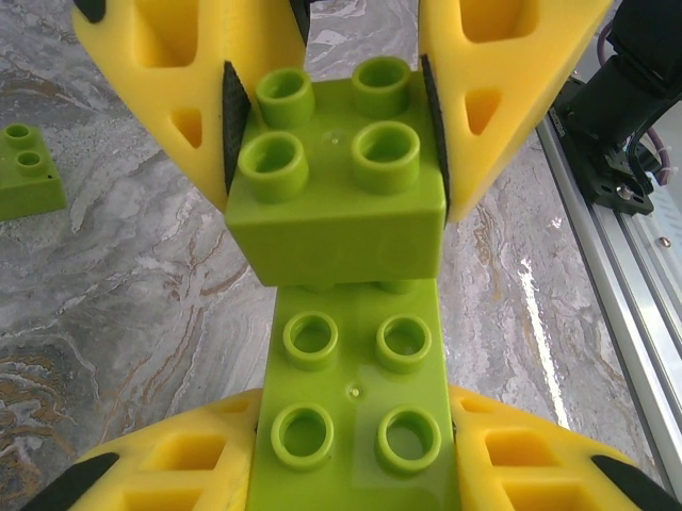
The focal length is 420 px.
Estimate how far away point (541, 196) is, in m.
0.323
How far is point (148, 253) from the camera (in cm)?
18.5
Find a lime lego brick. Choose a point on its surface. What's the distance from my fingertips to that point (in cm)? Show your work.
Where the fingertips would meet: pixel (352, 413), depth: about 9.3 cm
Lime lego brick: pixel (32, 191), depth: about 16.7 cm
Forward = object depth - fingertip depth = 16.7 - 9.3 = 7.4 cm
Right of the fingertips: about -12.8 cm
Down from the fingertips: about -6.1 cm
Distance = sqrt(forward^2 + right^2 + down^2) = sqrt(7.4^2 + (-12.8)^2 + (-6.1)^2) = 16.0 cm
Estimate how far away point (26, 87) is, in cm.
21.2
